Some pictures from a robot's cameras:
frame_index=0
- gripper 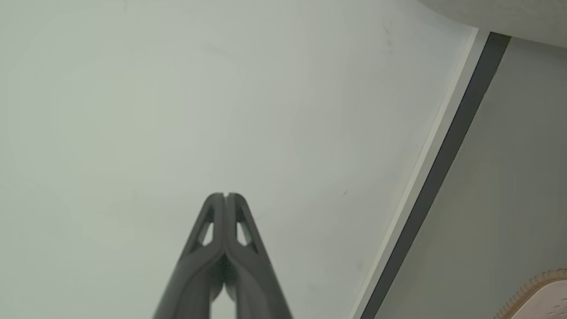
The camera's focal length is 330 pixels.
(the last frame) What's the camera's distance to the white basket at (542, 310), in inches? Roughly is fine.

15 inches

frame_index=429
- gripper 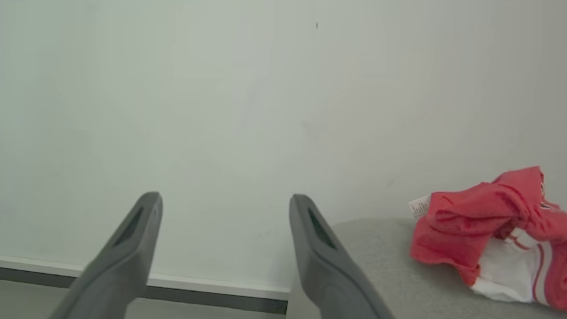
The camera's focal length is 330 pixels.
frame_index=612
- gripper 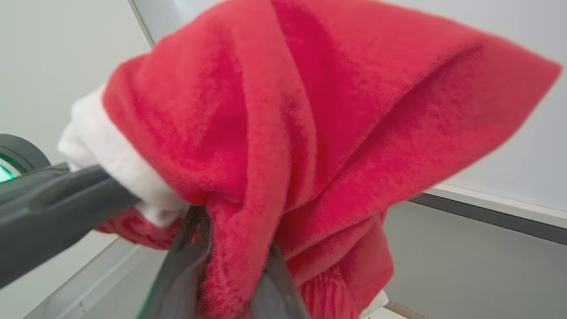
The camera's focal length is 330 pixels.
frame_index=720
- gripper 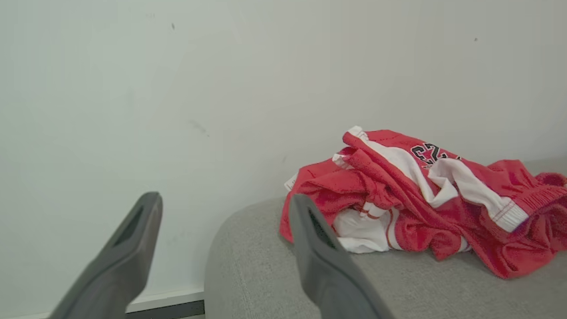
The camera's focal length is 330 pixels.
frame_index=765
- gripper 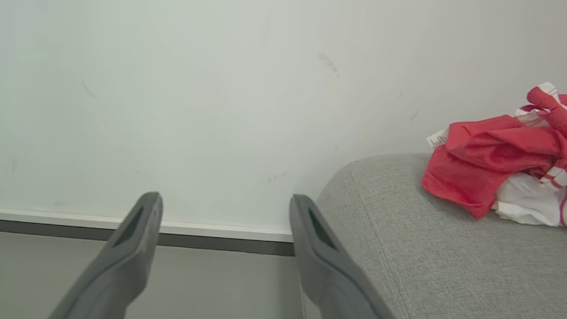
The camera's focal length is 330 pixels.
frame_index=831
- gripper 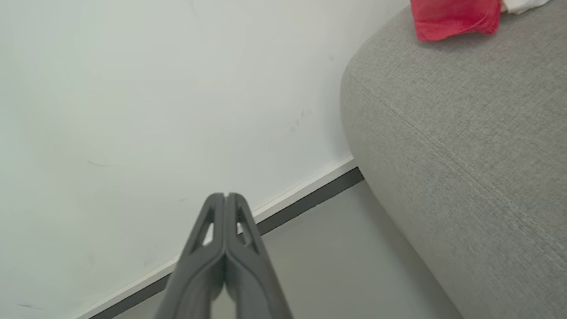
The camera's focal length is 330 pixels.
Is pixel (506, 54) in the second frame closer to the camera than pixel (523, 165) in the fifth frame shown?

no

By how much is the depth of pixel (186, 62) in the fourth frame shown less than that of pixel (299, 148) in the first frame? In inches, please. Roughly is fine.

4 inches

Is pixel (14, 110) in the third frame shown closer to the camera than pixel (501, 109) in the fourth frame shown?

yes

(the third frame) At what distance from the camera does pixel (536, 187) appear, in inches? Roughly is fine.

24 inches

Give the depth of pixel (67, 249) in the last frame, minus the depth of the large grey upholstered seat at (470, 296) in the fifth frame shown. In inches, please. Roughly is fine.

16 inches

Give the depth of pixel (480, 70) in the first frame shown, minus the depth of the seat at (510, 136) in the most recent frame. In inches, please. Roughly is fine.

15 inches

